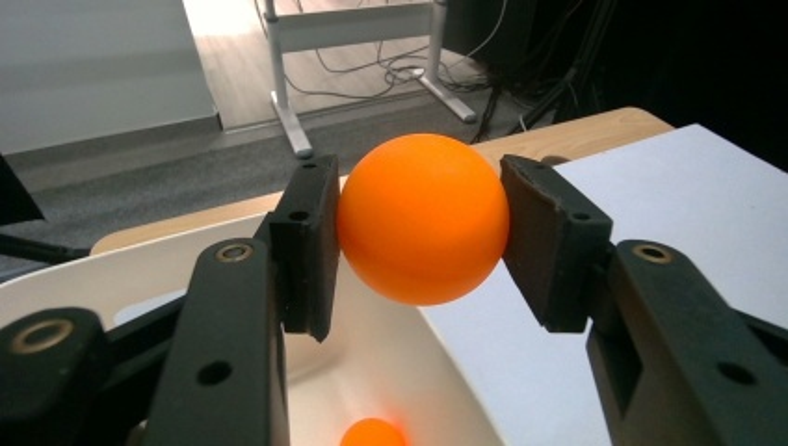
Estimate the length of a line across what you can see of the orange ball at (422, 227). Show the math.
True size ≈ 4.6 cm
Edge pixels: (422, 134), (422, 305)
Apparent size = 305 - 134 = 171 px
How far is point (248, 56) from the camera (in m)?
2.258
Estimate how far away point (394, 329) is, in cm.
20.4
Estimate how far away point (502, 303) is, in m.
0.348
